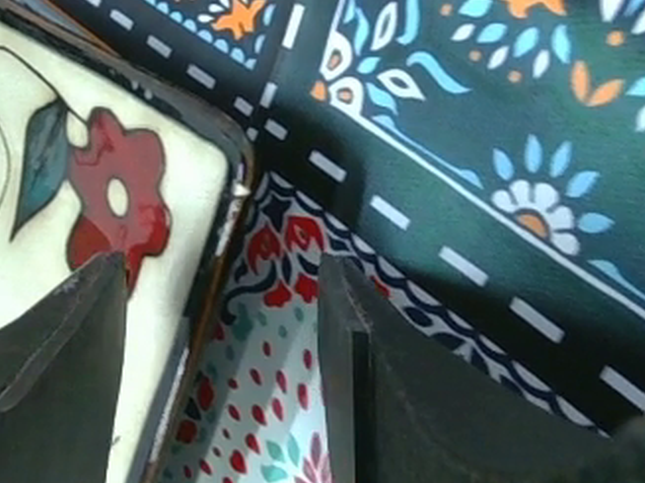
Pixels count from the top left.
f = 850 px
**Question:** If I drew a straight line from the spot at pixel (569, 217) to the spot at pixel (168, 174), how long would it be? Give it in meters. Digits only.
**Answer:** 0.075

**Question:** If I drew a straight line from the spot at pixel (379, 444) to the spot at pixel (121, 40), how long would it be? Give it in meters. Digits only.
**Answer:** 0.140

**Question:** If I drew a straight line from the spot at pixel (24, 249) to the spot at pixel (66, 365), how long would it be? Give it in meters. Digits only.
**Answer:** 0.109

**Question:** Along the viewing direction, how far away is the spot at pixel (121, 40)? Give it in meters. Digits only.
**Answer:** 0.194

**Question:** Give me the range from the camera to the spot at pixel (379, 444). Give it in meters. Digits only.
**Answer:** 0.083

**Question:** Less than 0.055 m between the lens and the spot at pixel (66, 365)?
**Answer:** nope

